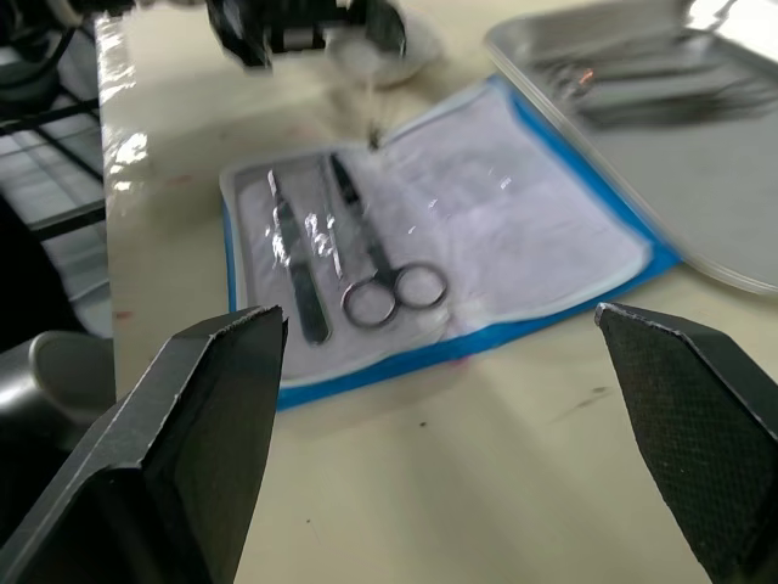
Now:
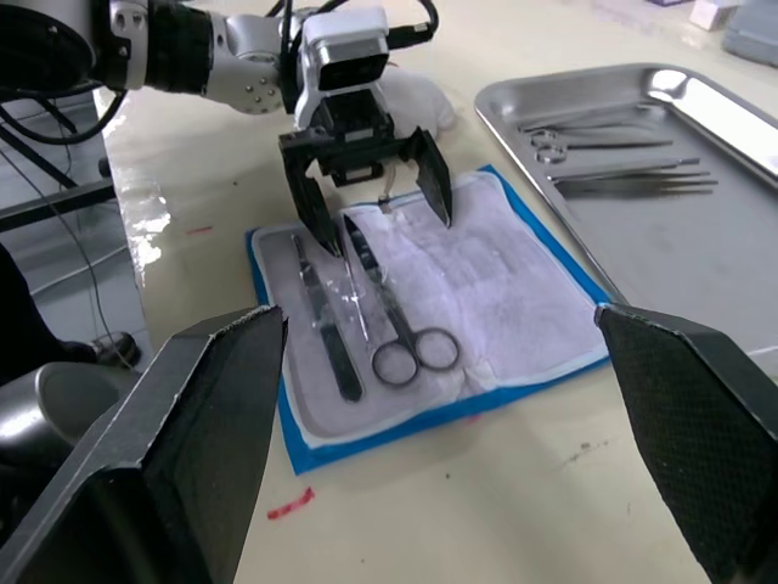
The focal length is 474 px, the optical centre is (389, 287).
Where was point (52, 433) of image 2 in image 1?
[45, 402]
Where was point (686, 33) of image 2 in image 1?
out of view
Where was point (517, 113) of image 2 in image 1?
[534, 51]
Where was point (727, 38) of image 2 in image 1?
out of view
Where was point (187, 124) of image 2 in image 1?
[179, 82]
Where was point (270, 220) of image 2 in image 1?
[250, 164]
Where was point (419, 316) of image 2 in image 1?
[403, 251]
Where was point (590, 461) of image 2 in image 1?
[603, 408]
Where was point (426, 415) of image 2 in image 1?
[402, 356]
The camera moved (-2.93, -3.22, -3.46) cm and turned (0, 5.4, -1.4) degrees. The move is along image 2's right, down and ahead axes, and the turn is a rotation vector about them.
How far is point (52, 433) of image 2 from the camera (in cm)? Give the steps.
In image 1: (45, 402)
Lens distortion: too large to triangulate
Depth by eye: about 33.5 cm
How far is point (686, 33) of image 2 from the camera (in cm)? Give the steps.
In image 1: out of view, so can't triangulate
Depth by eye: about 57.9 cm
